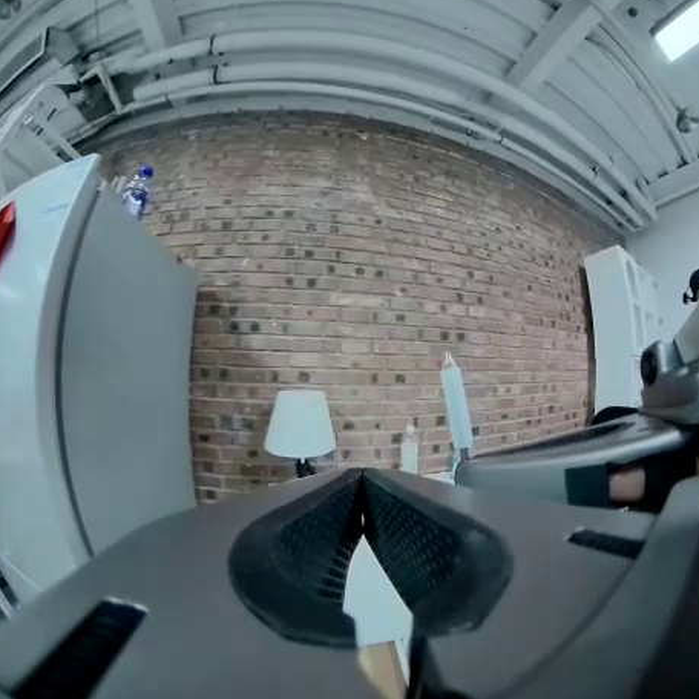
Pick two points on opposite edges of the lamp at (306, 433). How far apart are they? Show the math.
True span ~ 18.9 cm
Endpoints: (267, 433), (333, 433)
Span in the image = 333 - 267 = 66 px
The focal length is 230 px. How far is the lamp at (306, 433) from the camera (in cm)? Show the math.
Distance = focal length * true span / span in the image = 230 * 18.9 / 66 = 65.9 cm
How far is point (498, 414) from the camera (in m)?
0.95
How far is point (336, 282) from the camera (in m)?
0.85
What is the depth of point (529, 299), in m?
1.02
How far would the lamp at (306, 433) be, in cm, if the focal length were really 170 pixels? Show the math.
Distance = focal length * true span / span in the image = 170 * 18.9 / 66 = 48.7 cm
